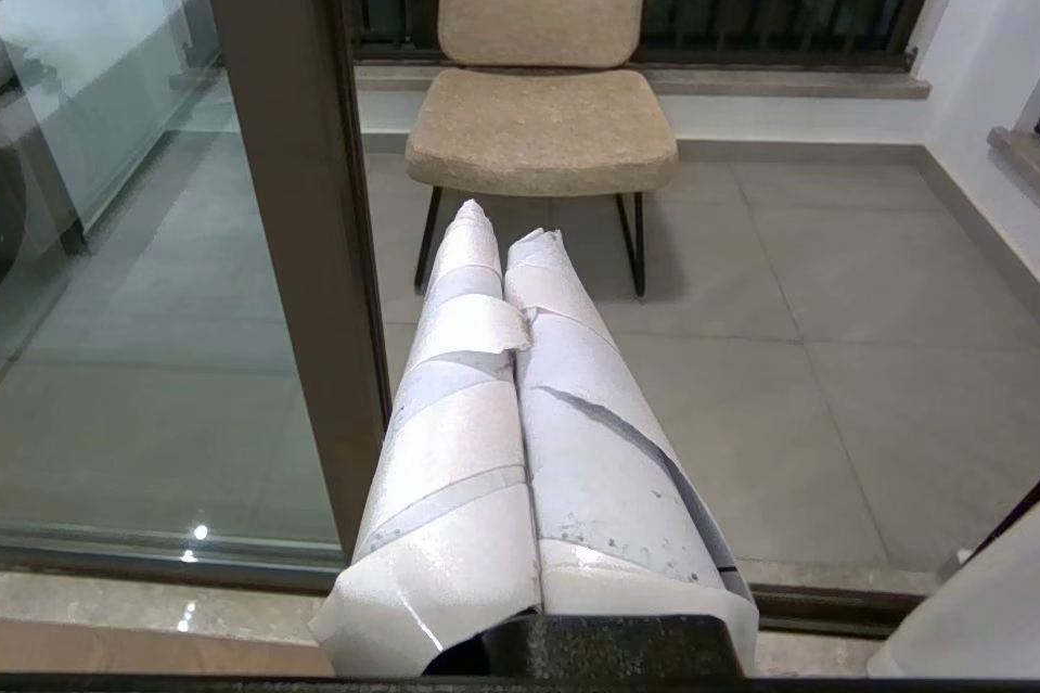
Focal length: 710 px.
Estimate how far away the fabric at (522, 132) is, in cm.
172.9
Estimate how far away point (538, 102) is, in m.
1.898
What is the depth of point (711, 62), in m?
2.268
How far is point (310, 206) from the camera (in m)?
0.688
